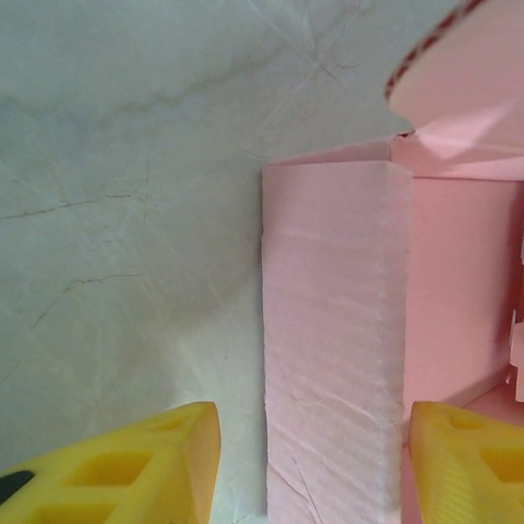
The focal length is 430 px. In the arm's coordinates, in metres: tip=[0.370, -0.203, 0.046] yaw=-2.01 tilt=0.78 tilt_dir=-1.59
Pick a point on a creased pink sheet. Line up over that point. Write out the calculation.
Creased pink sheet: at (336, 218)
Where the gripper would land: (314, 425)
Gap right in the picture ≈ 0.004 m
Gap up in the picture ≈ 0.045 m
Picture right, in the arm's axes = (cos(yaw), sin(yaw)) = (cos(-2.01), sin(-2.01)) = (-0.425, -0.905)
Picture up, in the arm's axes = (-sin(yaw), cos(yaw)) = (0.905, -0.425)
Move = gap right * picture right + gap up * picture up = 0.004 * (-0.425, -0.905) + 0.045 * (0.905, -0.425) = (0.039, -0.023) m
New position = tip + move = (0.370, -0.203) + (0.039, -0.023) = (0.409, -0.226) m
Distance to move = sqrt(0.039^2 + (-0.023)^2) = 0.045 m
Lined up before the move (within 0.02 m)? 0.045 >= 0.02, so no
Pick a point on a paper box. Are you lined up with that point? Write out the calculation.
Paper box: at (433, 253)
Where the gripper would land: (314, 425)
Gap right in the picture ≈ 0.083 m
Gap up in the picture ≈ 0.027 m
Picture right, in the arm's axes = (cos(yaw), sin(yaw)) = (cos(-2.01), sin(-2.01)) = (-0.425, -0.905)
Picture up, in the arm's axes = (-sin(yaw), cos(yaw)) = (0.905, -0.425)
Move = gap right * picture right + gap up * picture up = 0.083 * (-0.425, -0.905) + 0.027 * (0.905, -0.425) = (-0.011, -0.087) m
New position = tip + move = (0.370, -0.203) + (-0.011, -0.087) = (0.359, -0.290) m
Distance to move = sqrt((-0.011)^2 + (-0.087)^2) = 0.088 m
Lined up (within 0.02 m)? 0.088 >= 0.02, so no
